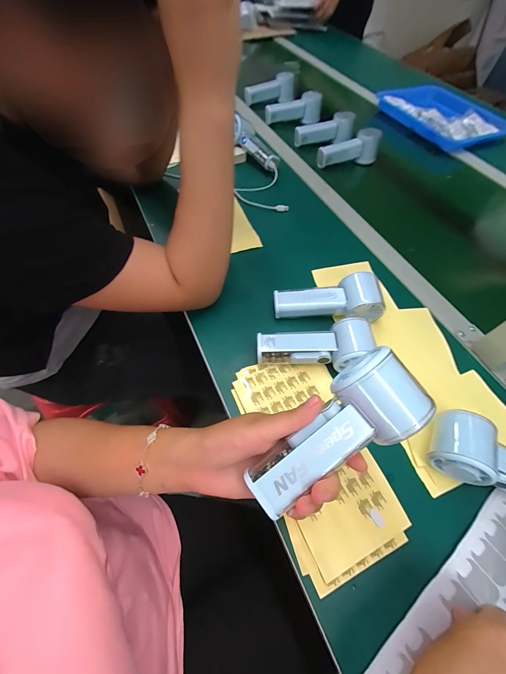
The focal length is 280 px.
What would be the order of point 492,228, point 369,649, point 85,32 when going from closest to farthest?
point 85,32 < point 369,649 < point 492,228

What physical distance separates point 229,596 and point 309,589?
0.188 metres

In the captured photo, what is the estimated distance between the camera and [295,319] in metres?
0.417

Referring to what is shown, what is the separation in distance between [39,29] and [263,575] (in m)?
0.651

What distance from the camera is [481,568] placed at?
0.880ft

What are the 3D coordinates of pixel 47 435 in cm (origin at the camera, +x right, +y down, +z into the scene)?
(-21.3, 10.2, 28.9)

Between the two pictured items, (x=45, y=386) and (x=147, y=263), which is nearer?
(x=147, y=263)

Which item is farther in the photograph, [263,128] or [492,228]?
[492,228]

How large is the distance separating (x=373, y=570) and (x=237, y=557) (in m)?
0.223

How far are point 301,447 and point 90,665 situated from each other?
0.610 ft

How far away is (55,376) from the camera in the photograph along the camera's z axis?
0.515 meters

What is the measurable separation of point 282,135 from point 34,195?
75.2cm

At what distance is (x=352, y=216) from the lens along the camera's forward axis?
580 millimetres

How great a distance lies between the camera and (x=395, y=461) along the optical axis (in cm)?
32.1

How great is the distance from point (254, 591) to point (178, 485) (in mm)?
274

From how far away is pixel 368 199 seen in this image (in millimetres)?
760

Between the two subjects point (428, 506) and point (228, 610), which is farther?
point (228, 610)

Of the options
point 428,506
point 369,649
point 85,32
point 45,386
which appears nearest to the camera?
point 85,32

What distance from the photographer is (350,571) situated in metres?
0.265

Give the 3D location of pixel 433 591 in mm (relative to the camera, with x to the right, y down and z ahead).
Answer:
(168, 237, 260)

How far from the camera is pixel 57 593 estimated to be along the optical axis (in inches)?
7.21

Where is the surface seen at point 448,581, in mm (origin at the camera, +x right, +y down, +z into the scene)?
(184, 230, 263)

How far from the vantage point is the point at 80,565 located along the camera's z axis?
200 mm
